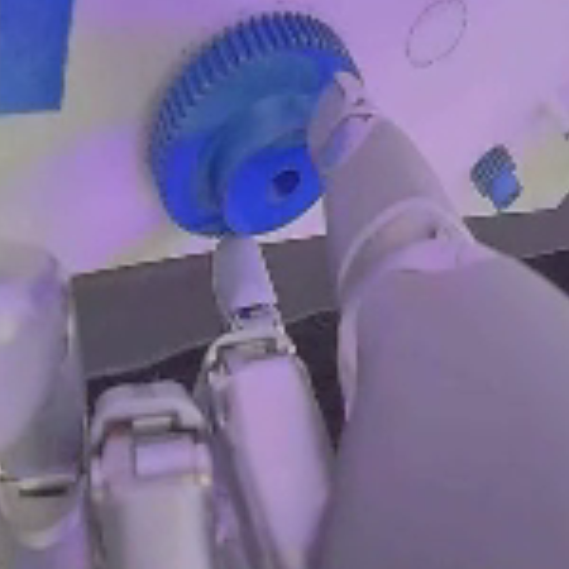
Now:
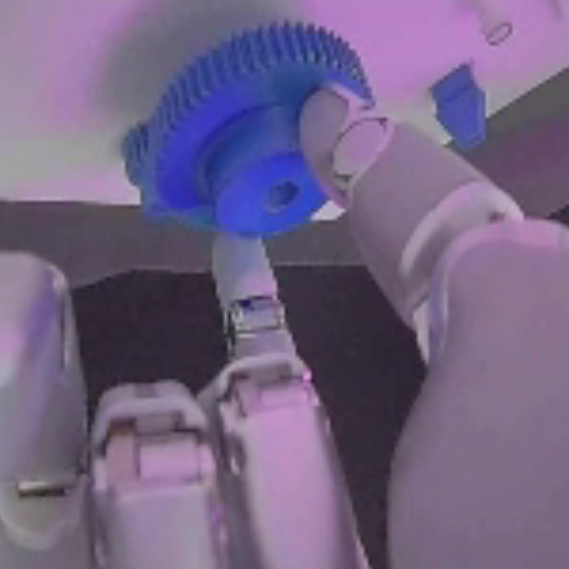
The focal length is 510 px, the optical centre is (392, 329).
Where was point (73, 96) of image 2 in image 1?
[463, 139]
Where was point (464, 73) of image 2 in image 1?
out of view
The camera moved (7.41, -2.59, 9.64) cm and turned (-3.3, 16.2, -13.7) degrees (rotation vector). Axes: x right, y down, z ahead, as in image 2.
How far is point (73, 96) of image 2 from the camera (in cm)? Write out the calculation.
Same point in image 1: (463, 139)
Lens distortion: too large to triangulate
Depth by eye: about 11.8 cm
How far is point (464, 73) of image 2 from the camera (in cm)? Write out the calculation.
Same point in image 1: out of view, so can't triangulate
Depth by eye: about 19.9 cm
